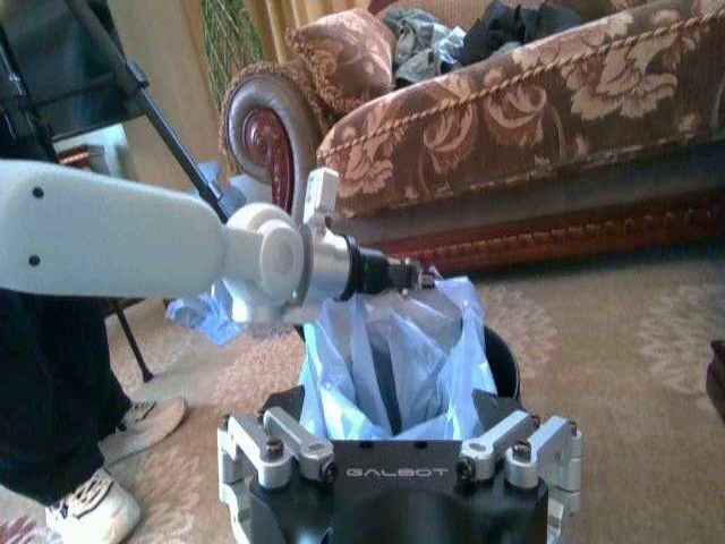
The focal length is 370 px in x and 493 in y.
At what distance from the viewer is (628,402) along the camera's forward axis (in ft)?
2.18

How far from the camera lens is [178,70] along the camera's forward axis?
2899 millimetres

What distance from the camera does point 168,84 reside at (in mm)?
2851

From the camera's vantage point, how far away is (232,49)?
2482 millimetres

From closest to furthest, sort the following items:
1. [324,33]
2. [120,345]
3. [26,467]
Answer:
[26,467] < [324,33] < [120,345]

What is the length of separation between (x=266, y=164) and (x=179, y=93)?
2.27 metres

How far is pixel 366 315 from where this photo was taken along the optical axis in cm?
45.9

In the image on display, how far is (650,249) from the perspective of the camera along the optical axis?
3.288ft

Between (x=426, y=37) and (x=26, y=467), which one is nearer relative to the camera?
(x=26, y=467)

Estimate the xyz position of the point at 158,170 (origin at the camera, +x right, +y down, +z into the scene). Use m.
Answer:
(-1.575, -0.623, 2.776)

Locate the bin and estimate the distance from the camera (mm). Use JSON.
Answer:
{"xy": [504, 365], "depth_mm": 425}

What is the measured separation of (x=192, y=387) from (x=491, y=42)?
4.260 ft

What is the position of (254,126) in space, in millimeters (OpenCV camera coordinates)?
(-348, -359, 1145)

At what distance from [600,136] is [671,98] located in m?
0.13

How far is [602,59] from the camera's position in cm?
76.7

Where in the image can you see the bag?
[391,363]

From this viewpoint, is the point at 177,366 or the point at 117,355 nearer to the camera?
the point at 177,366

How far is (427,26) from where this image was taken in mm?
1481

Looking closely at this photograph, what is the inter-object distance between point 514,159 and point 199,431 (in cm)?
91.8
